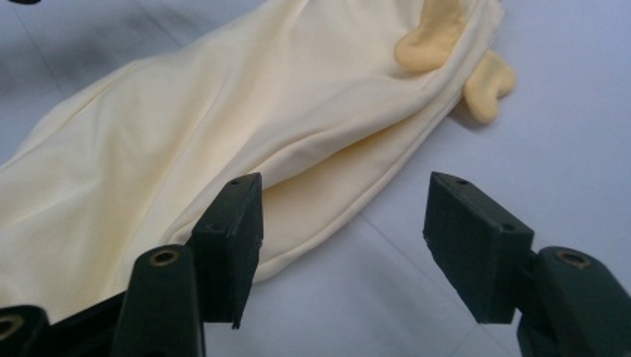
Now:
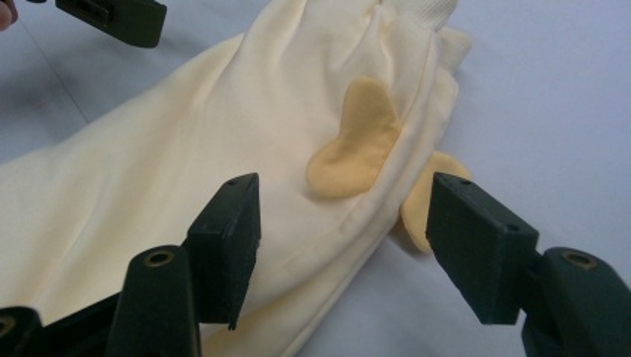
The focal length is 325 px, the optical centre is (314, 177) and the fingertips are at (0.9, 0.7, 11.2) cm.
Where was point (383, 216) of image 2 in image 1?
[445, 96]
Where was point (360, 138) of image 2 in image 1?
[435, 28]
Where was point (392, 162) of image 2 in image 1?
[458, 49]
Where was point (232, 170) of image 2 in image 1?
[324, 68]
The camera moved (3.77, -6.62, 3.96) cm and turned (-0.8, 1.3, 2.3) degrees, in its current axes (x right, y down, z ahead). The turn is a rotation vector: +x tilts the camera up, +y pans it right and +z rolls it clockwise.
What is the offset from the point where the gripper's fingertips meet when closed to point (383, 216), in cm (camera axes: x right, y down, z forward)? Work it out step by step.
Same point in image 1: (445, 96)
Lens distortion: small
Without the rotation = (445, 96) rotated by (0.8, -1.3, -2.3) degrees = (434, 87)
Disparity in y = 87 - 216 = -129 px
Pixels from centre = 87 - 177 = -90 px
Depth = (focal length * move down - pixels from centre * move ahead) / disparity = (325 * (-6.62) - (-90) * 3.96) / (-129) = (-2151.5 - (-356.4)) / (-129) = -1795.1 / (-129) = 13.9 cm
Right of the camera = (x - centre x) * depth / focal length = (383 - 314) * 13.9 / 325 = 3.0 cm
Down from the camera = (y - centre y) * depth / focal length = (216 - 177) * 13.9 / 325 = 1.7 cm
From the fingertips = (right, down, depth) - fingertips = (3.0, 1.7, 13.9) - (0.9, 0.7, 11.2) = (2.1, 1.0, 2.7) cm
Between the fingers? no
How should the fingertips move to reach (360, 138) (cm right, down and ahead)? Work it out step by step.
Same point in image 1: (435, 28)
Lens distortion: small
Without the rotation = (435, 28) rotated by (0.8, -1.3, -2.3) degrees = (421, 19)
Disparity in y = 19 - 138 = -119 px
Pixels from centre = 19 - 177 = -158 px
Depth = (focal length * move down - pixels from centre * move ahead) / disparity = (325 * (-6.62) - (-158) * 3.96) / (-119) = (-2151.5 - (-625.68)) / (-119) = -1525.82 / (-119) = 12.8 cm
Right of the camera = (x - centre x) * depth / focal length = (360 - 314) * 12.8 / 325 = 1.8 cm
Down from the camera = (y - centre y) * depth / focal length = (138 - 177) * 12.8 / 325 = -1.5 cm
From the fingertips = (right, down, depth) - fingertips = (1.8, -1.5, 12.8) - (0.9, 0.7, 11.2) = (0.9, -2.2, 1.6) cm
Between the fingers? no
